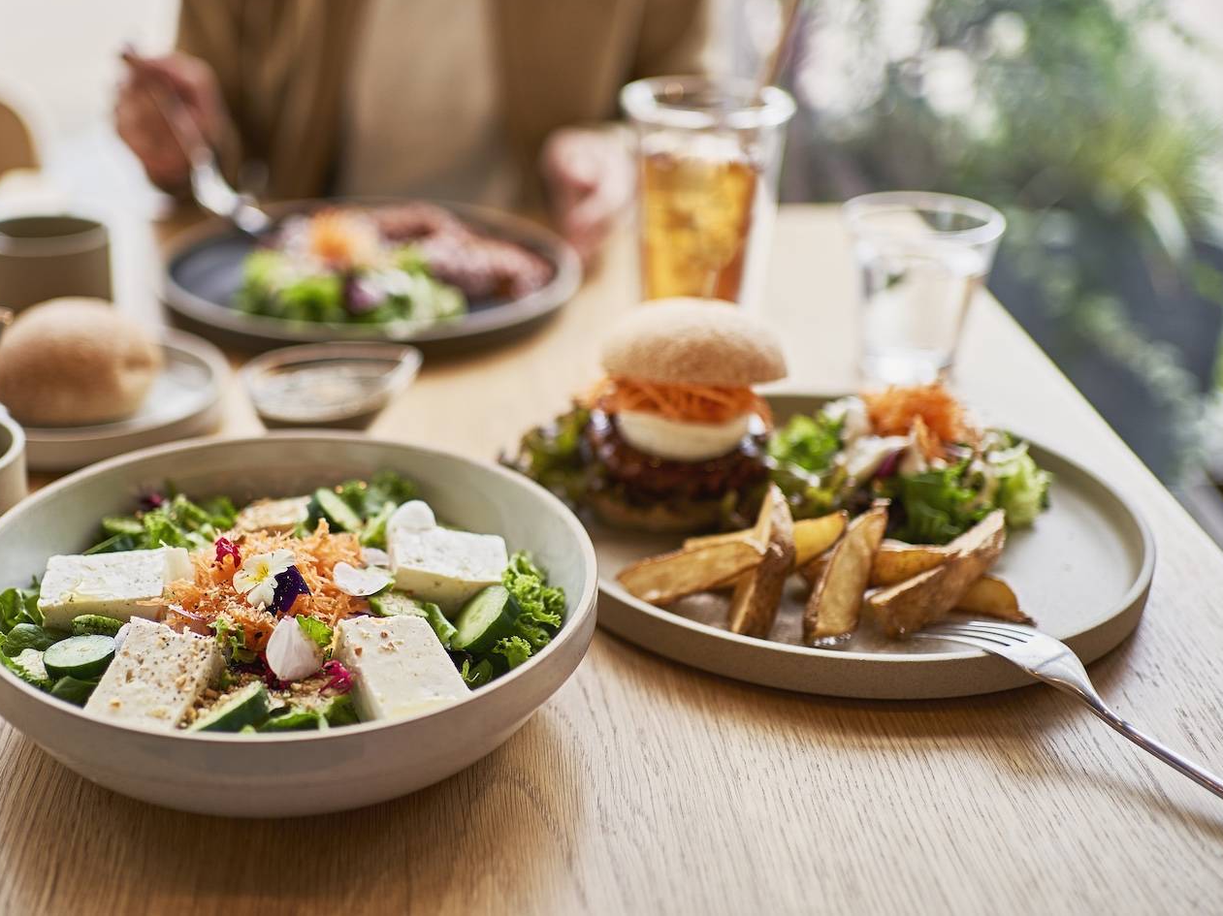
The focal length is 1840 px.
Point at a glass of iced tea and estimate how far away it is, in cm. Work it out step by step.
Location: (707, 181)
Opposite edges: (705, 298), (708, 78)
Apparent size = sqrt((708 - 705)^2 + (298 - 78)^2) = 220 px
Physical size: about 11.4 cm
Depth = focal length * physical size / apparent size = 1840 * 11.4 / 220 = 95.3 cm
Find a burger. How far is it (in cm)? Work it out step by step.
Location: (666, 424)
Opposite edges: (576, 507), (762, 327)
Apparent size = sqrt((762 - 576)^2 + (507 - 327)^2) = 259 px
Physical size: about 10.9 cm
Depth = focal length * physical size / apparent size = 1840 * 10.9 / 259 = 77.4 cm
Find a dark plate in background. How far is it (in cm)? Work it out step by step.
Location: (478, 329)
Opposite edges: (162, 288), (578, 288)
Apparent size = 578 - 162 = 416 px
Physical size: about 22.8 cm
Depth = focal length * physical size / apparent size = 1840 * 22.8 / 416 = 100.8 cm
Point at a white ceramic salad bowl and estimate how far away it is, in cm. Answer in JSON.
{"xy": [276, 753], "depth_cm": 56.8}
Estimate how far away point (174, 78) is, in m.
1.17
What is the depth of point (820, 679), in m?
0.67
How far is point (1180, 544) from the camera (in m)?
0.77
